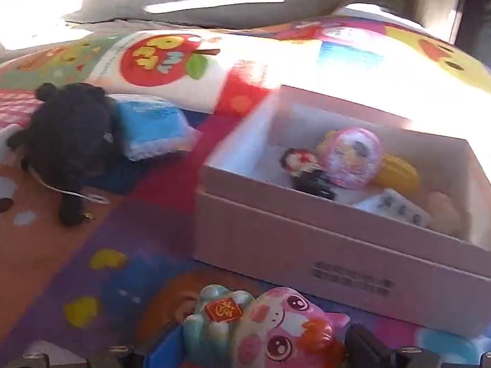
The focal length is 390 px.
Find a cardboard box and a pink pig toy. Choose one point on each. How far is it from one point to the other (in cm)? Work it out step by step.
Cardboard box: pixel (262, 228), depth ≈ 21.2 cm
Pink pig toy: pixel (285, 343), depth ≈ 11.6 cm
Difference across the image ≈ 3.8 cm
Depth difference = 21.2 - 11.6 = 9.6 cm
Straight-line distance = sqrt(difference across the image^2 + depth difference^2) = sqrt(3.8^2 + 9.6^2) = 10.3 cm
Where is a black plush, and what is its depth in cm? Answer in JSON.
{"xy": [68, 140], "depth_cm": 25.8}
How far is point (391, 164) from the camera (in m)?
0.334
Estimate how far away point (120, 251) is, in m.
0.238
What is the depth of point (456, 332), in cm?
22.1
